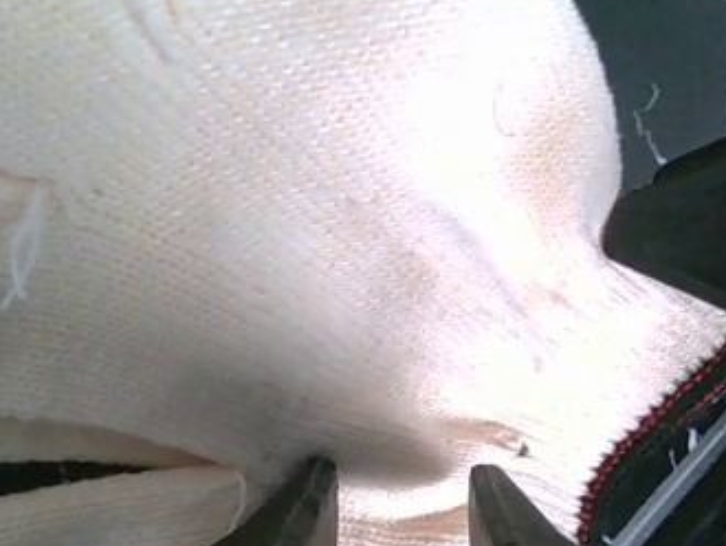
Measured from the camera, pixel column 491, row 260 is 0.150 meters away.
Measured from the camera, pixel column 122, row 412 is 0.115 meters away.
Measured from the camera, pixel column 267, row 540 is 0.101 meters away.
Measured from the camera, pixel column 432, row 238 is 0.140 meters away.
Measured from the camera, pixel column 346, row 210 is 0.127 meters away.
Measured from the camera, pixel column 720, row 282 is 0.154 meters away.
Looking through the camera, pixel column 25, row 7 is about 0.093 meters away.
